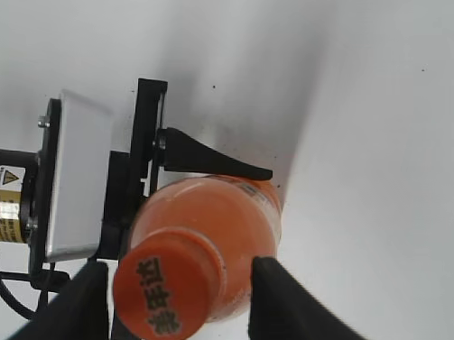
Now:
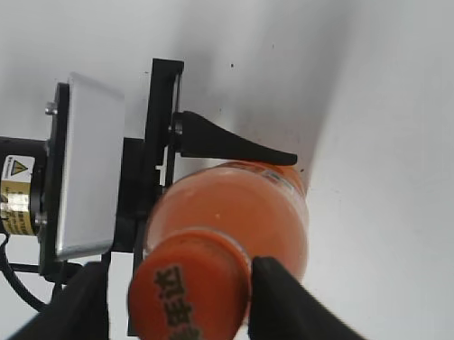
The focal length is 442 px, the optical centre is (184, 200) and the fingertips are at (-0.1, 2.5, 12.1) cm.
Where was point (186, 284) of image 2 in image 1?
[165, 274]
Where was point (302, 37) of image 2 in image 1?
[279, 60]
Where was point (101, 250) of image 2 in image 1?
[88, 253]
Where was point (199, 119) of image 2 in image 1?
[181, 135]
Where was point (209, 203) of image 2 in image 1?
[188, 207]
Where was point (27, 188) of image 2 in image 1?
[18, 197]
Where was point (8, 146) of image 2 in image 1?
[0, 157]
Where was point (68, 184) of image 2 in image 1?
[58, 191]
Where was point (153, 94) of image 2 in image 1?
[139, 111]
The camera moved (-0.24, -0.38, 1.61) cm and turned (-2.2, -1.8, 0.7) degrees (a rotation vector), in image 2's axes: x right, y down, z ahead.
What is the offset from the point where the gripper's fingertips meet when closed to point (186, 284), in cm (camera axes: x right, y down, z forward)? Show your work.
Same point in image 1: (165, 274)
Lens distortion: small
Without the rotation = (165, 274) rotated by (2.2, 1.8, -0.7) degrees = (180, 257)
Shift in y = 257 − 284 = -27 px
Pixels from centre = 257 − 200 = 57 px
Depth = (focal length × move down − pixels from centre × move ahead) / shift = (442 × (-0.38) − 57 × 1.61) / (-27) = (-167.96 − 91.77) / (-27) = -259.73 / (-27) = 9.6 cm
Right of the camera = (x − centre x) × depth / focal length = (186 − 184) × 9.6 / 442 = 0.0 cm
Down from the camera = (y − centre y) × depth / focal length = (284 − 200) × 9.6 / 442 = 1.8 cm
Offset = (right, down, depth) − fingertips = (0.0, 1.8, 9.6) − (-0.1, 2.5, 12.1) = (0.1, -0.7, -2.5) cm
Would the fingertips close on that exact spot? maybe
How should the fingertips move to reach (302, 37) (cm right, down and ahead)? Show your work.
Same point in image 1: (279, 60)
Lens distortion: small
Without the rotation = (279, 60) rotated by (2.2, 1.8, -0.7) degrees = (293, 39)
Shift in x = 293 − 302 = -9 px, too small to triangulate
Depth ≈ 31.1 cm
Right of the camera = (x − centre x) × depth / focal length = (302 − 184) × 31.1 / 442 = 8.3 cm
Down from the camera = (y − centre y) × depth / focal length = (37 − 200) × 31.1 / 442 = -11.5 cm
Offset = (right, down, depth) − fingertips = (8.3, -11.5, 31.1) − (-0.1, 2.5, 12.1) = (8.4, -14.0, 19.0) cm
Would the fingertips close on that exact spot? no
